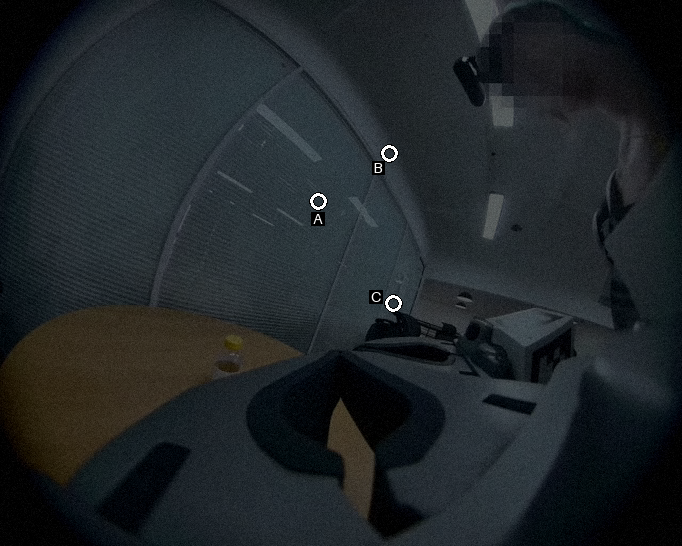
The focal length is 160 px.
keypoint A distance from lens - 1.08 meters
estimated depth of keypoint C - 2.54 meters
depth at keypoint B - 1.55 meters
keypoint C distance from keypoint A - 2.05 meters
